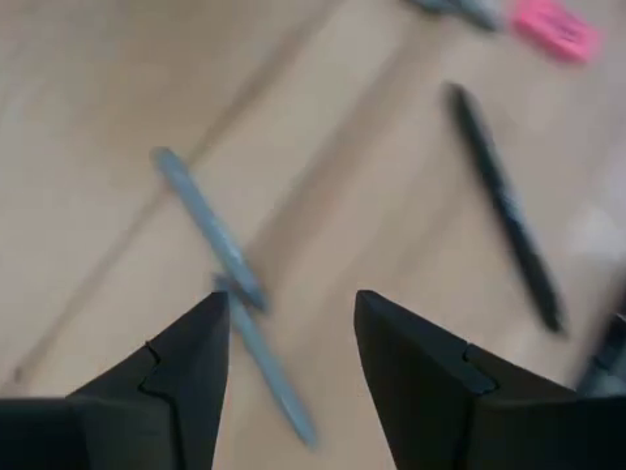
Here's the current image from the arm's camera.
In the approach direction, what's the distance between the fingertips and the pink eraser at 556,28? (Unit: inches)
6.9 in
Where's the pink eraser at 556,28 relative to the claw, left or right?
right
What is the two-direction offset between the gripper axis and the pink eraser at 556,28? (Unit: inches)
right: 6.5 in, up: 3.5 in
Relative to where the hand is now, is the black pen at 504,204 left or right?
right
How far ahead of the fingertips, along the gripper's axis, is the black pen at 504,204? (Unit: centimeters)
12.1 cm
